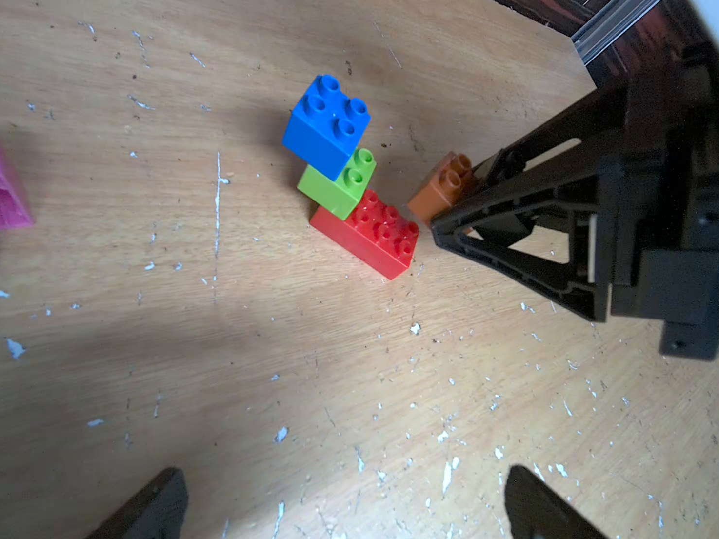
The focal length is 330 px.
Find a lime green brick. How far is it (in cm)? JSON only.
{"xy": [338, 196], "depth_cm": 17.3}
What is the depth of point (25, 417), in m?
0.118
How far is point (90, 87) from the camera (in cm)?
16.6
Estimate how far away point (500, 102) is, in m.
0.376
